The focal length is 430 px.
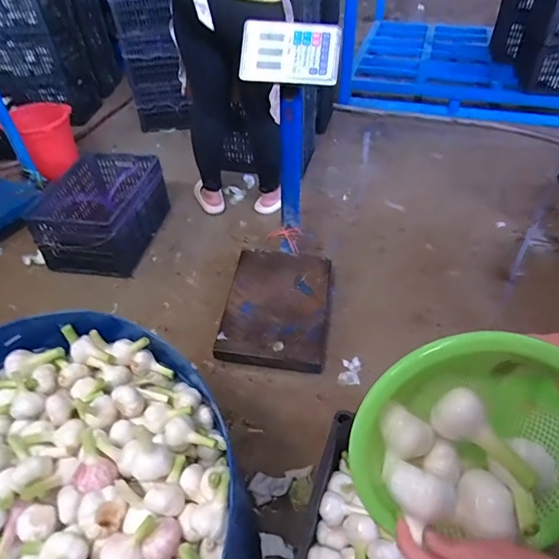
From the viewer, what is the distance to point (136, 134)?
87.47 inches

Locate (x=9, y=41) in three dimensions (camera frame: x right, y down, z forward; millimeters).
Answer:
(-1268, -1118, 2012)

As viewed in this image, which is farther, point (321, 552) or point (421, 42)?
point (421, 42)

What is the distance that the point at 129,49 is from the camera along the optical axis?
1959 millimetres

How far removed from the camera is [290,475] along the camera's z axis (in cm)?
96.6

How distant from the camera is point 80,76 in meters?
2.34

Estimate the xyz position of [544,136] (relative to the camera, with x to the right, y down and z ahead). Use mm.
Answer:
(1140, -616, 1840)

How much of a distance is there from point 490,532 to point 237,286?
983 millimetres

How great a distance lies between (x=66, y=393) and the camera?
2.337 feet

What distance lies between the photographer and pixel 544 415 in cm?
40.2

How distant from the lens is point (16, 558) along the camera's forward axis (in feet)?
1.81

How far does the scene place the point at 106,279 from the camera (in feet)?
4.62

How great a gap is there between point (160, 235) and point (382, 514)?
1363 mm

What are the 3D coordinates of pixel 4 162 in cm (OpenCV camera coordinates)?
(-129.3, -55.3, 201.6)

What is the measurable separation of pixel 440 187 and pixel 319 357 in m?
0.97

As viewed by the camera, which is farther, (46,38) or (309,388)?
(46,38)

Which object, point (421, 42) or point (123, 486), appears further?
point (421, 42)

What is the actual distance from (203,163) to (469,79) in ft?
4.50

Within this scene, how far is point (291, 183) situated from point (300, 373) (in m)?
0.56

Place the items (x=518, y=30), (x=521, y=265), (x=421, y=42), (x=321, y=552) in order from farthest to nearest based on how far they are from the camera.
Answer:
(x=421, y=42), (x=518, y=30), (x=521, y=265), (x=321, y=552)

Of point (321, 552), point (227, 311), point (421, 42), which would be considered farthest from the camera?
point (421, 42)

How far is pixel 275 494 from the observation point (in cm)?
94.7

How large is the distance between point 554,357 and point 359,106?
2.02 meters
